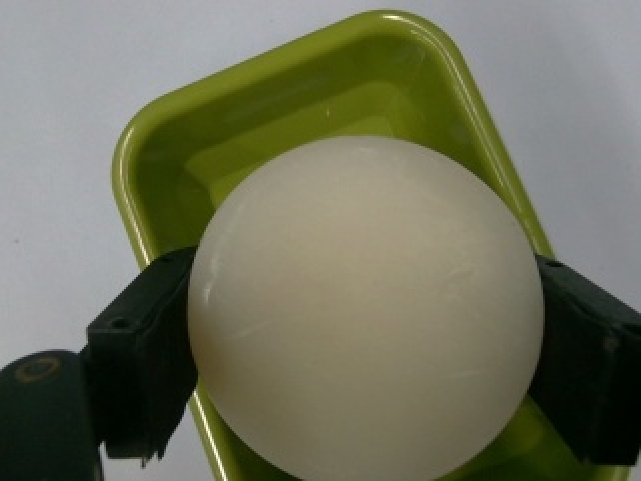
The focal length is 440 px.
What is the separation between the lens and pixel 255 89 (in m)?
0.11

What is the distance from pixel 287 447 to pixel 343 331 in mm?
22

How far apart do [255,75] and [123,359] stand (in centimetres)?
7.1

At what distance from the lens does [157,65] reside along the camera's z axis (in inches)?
5.66

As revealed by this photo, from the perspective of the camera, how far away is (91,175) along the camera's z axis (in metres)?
0.14

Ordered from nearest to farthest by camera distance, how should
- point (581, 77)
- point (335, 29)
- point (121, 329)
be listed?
point (121, 329)
point (335, 29)
point (581, 77)

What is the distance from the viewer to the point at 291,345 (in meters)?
0.07

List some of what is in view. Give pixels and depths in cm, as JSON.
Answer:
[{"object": "lime-green rectangular tray", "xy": [187, 171], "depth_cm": 12.2}, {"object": "cream-white ball", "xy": [365, 305], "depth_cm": 7.2}]

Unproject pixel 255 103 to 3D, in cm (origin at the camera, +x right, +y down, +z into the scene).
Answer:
(-1.7, -3.5, 11.1)

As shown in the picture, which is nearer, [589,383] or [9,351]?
[589,383]

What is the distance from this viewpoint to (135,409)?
0.216 feet

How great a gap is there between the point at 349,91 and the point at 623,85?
3.40 inches

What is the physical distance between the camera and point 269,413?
0.242ft

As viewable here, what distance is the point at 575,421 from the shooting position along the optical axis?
7.2cm

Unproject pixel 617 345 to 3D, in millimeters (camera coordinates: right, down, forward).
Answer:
(43, 15, 64)

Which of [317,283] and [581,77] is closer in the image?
[317,283]

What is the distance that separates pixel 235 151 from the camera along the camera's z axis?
125mm

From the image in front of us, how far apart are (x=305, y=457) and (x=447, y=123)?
0.08 metres
